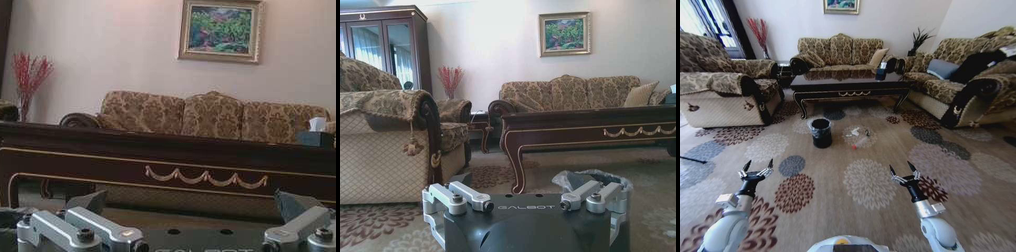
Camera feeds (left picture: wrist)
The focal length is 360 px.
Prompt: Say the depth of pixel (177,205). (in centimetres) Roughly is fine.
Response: 249 cm.

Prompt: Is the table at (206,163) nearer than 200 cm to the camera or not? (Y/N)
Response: Y.

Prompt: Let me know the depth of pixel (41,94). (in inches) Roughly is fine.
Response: 142 in.

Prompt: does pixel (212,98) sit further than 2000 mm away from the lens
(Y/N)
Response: Y.

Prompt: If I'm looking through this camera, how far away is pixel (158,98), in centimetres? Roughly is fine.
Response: 324 cm.

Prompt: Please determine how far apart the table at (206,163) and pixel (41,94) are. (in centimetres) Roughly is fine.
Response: 274 cm.

